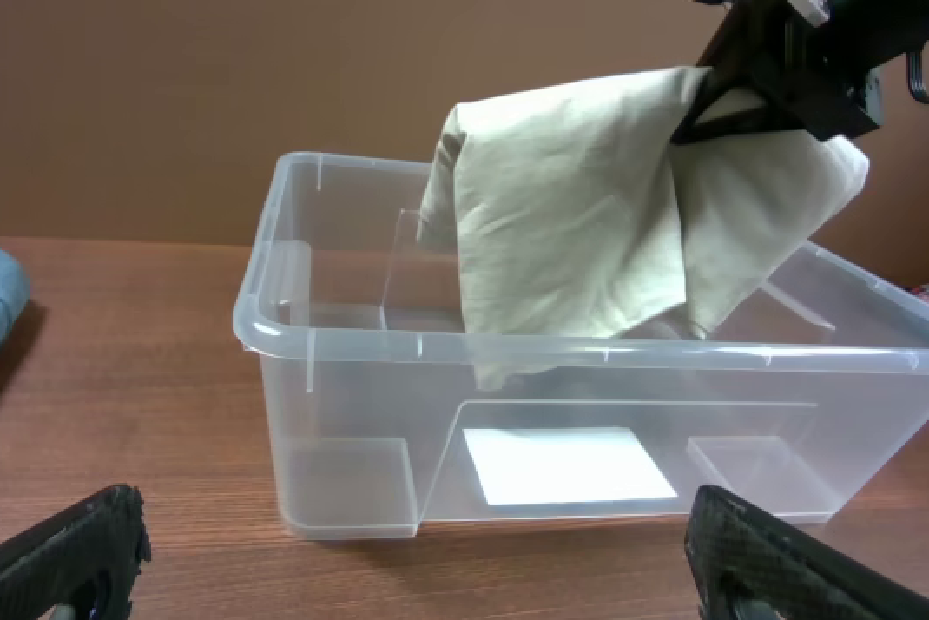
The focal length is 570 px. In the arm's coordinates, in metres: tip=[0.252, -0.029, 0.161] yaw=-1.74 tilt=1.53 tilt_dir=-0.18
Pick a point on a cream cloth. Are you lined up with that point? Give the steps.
Cream cloth: at (558, 209)
Where the gripper would land if it went straight down: below the image
Error right in the image ~ 0.088 m
Error up in the image ~ 0.265 m
Image right, in the arm's axes = (cos(yaw), sin(yaw)) = (cos(-1.74), sin(-1.74)) = (-0.168, -0.986)
Image up, in the arm's axes = (-sin(yaw), cos(yaw)) = (0.986, -0.168)
Move = error right * image right + error up * image up = 0.088 * (-0.168, -0.986) + 0.265 * (0.986, -0.168) = (0.247, -0.131) m
Goal = tip + move = (0.252, -0.029) + (0.247, -0.131) = (0.499, -0.160) m
Length of the move = sqrt(0.247**2 + (-0.131)**2) = 0.280 m
Lined up (within 0.02 m)? 0.280 >= 0.02, so no
